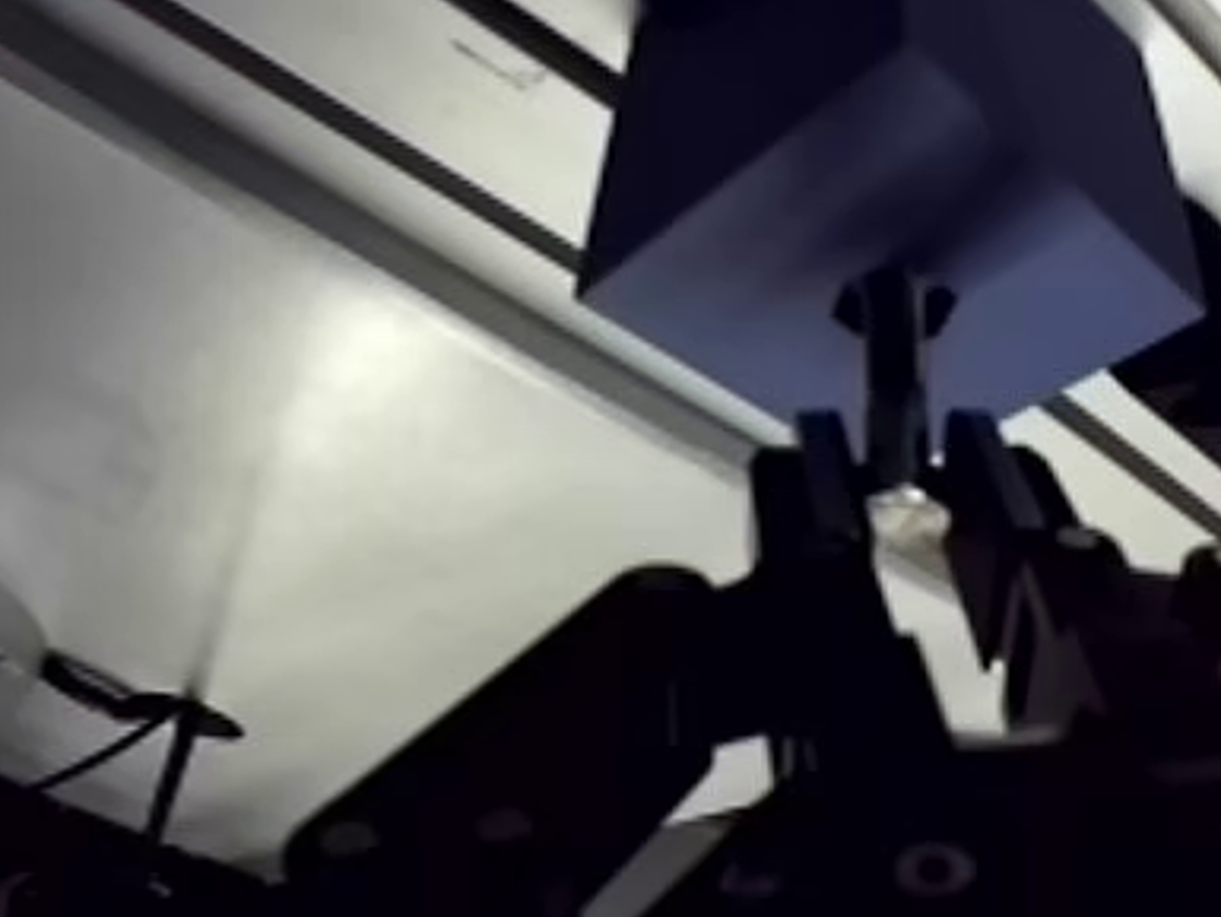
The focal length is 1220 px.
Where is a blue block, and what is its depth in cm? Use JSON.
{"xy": [883, 84], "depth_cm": 15.9}
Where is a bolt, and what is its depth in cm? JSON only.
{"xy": [895, 382], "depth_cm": 18.0}
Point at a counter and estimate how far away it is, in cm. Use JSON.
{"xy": [226, 366], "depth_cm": 33.0}
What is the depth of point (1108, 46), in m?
0.213
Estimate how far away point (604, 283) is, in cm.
19.4
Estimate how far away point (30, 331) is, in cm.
32.8
